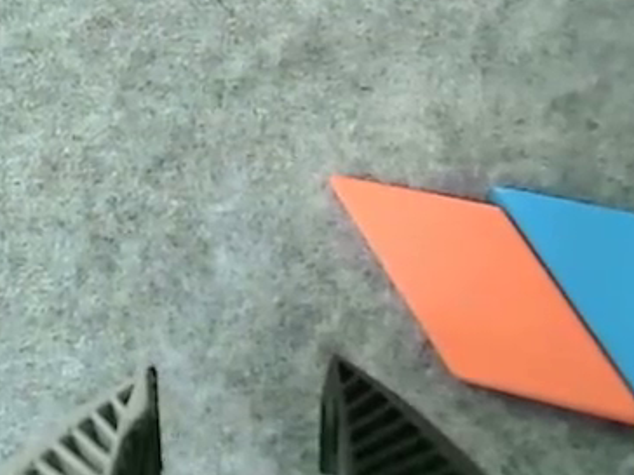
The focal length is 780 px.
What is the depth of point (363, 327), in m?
0.16
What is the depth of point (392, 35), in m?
0.17
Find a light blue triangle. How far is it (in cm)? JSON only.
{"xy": [603, 279], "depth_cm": 14.6}
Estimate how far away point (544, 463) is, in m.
0.15
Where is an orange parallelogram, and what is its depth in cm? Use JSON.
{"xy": [486, 305], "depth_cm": 14.8}
